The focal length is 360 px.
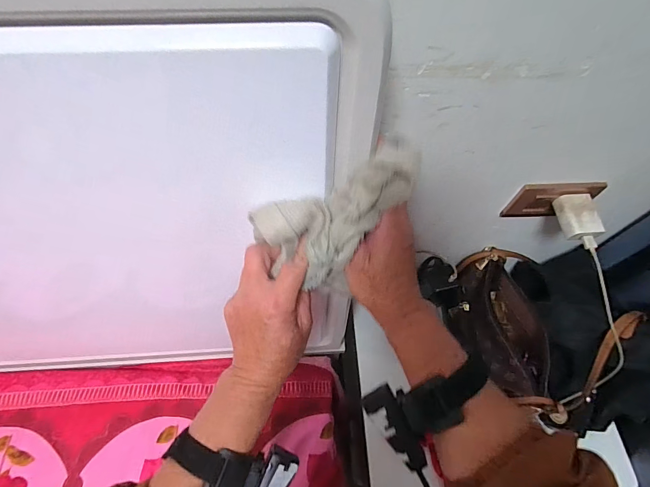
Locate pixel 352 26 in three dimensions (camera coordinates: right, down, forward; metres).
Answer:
(0.016, -0.125, 0.203)

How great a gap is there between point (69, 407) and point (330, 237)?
588 millimetres

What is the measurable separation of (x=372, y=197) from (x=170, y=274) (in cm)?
67.7

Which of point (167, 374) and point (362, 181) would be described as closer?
point (362, 181)

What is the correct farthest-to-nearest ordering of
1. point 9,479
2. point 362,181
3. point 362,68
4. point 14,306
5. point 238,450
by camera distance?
point 14,306 → point 9,479 → point 238,450 → point 362,181 → point 362,68

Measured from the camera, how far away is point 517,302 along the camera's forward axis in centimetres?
60.8

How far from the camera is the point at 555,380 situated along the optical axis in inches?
25.53

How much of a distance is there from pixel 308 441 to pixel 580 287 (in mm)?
556

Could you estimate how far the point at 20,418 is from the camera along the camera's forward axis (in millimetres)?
593

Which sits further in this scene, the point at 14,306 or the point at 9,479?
the point at 14,306

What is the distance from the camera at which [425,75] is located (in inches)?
12.74

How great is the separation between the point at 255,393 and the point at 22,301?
67.9cm

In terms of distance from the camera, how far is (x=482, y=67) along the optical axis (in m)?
0.322

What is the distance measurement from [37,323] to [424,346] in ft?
2.504

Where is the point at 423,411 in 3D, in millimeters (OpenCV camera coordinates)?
(82, 139, 296)

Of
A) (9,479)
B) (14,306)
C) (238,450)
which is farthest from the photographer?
(14,306)

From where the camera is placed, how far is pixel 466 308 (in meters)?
0.643

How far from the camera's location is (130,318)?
2.509 feet

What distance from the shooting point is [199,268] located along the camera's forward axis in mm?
836

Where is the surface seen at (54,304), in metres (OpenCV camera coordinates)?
(-0.553, 0.125, 0.725)

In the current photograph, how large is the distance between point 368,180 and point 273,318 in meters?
0.148

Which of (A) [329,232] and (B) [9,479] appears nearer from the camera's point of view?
(A) [329,232]

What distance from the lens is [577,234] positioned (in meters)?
0.470
